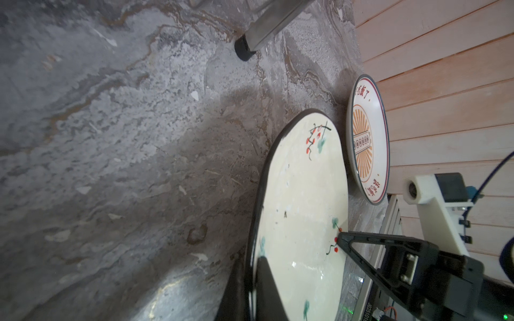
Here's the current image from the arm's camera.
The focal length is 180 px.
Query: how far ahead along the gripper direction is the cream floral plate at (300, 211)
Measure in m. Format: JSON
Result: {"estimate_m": 0.059}
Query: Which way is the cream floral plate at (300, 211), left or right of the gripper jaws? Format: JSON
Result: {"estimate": "right"}
